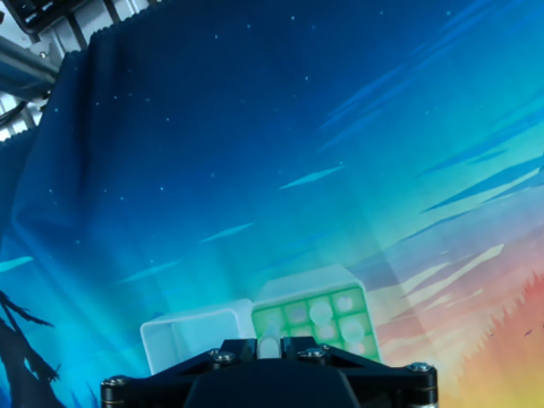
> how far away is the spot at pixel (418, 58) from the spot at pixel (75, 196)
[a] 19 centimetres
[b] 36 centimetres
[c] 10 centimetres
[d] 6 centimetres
[b]
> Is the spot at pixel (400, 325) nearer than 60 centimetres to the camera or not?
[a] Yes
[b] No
[a]
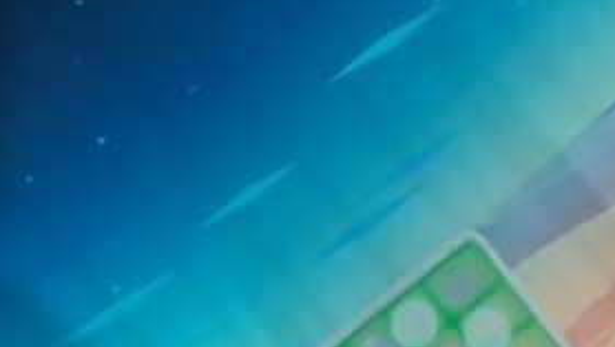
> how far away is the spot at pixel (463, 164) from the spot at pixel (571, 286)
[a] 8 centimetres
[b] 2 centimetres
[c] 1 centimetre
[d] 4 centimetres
[a]
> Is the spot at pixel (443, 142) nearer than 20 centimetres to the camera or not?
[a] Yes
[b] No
[b]
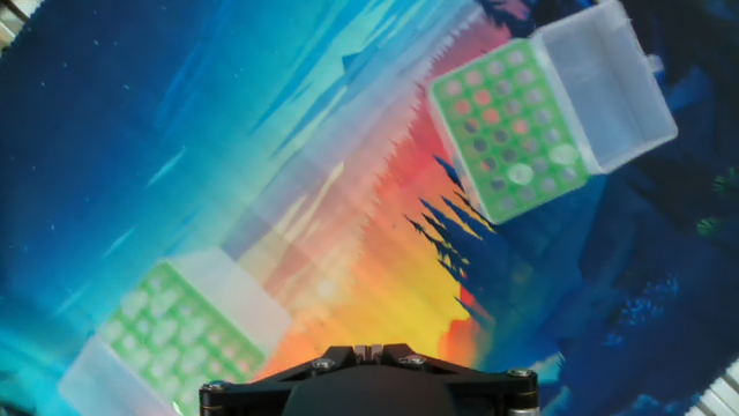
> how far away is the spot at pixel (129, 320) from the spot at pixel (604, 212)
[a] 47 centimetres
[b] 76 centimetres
[a]
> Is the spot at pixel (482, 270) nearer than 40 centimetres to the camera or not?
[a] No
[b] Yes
[a]
